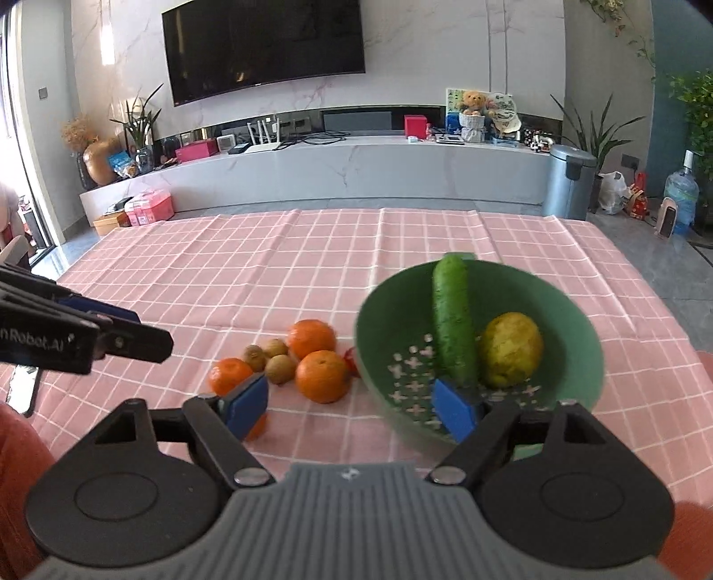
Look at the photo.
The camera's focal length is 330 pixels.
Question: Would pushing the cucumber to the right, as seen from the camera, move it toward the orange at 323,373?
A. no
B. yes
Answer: A

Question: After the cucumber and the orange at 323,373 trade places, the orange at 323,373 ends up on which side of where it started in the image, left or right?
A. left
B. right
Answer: B

